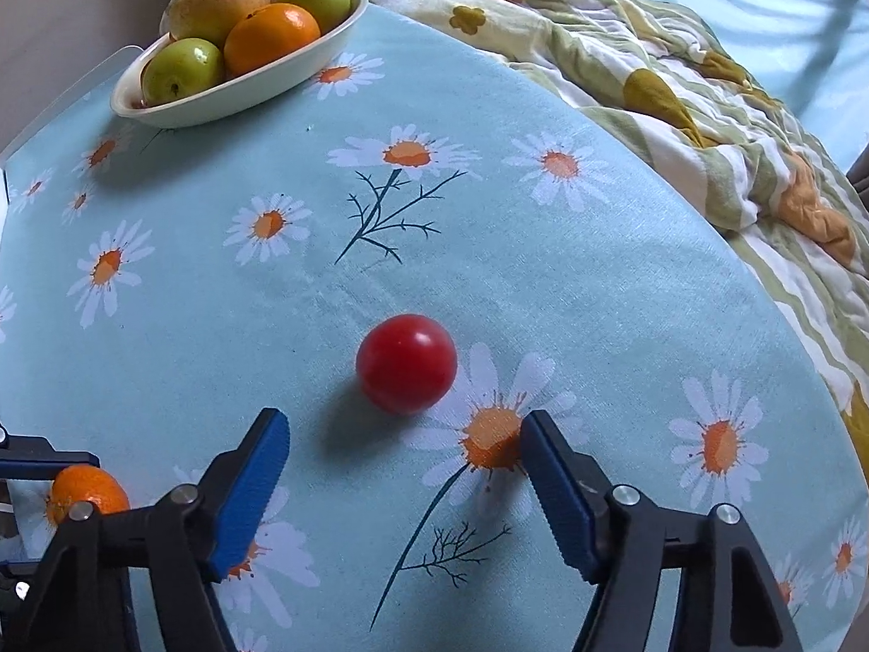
[request] If you counted objects on each side of the photo's vertical midline, which side's count, left or right, would leave out the small orange fruit at pixel 276,29?
(A) left (B) right
[reply] B
[request] Pulling the small orange fruit at pixel 276,29 to centre it in the picture: is the trailing edge its left or right side?
(A) right (B) left
[reply] B
[request] In a re-render with exponential distance fog, which would show stronger contrast, the small red fruit at pixel 406,363 or the small orange fruit at pixel 276,29?
(A) the small red fruit (B) the small orange fruit
[reply] A
